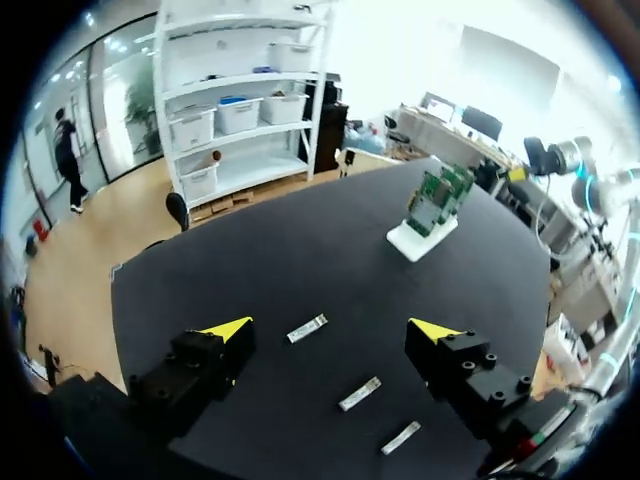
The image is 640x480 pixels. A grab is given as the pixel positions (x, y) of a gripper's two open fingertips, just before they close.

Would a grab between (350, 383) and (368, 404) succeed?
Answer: Yes

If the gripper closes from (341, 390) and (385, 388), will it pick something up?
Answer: No

